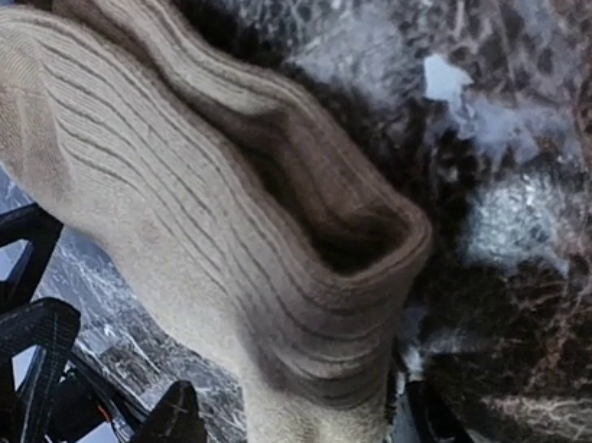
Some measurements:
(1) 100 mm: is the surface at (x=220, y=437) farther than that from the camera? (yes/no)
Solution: yes
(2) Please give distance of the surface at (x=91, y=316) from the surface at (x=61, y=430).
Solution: about 224 mm
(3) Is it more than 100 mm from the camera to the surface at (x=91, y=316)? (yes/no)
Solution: yes
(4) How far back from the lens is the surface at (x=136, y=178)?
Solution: about 107 mm
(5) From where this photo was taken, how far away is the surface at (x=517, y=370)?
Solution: about 73 mm
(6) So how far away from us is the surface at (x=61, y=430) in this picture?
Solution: about 434 mm
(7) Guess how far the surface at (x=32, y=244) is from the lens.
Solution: about 178 mm
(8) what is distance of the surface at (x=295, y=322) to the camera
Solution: about 77 mm
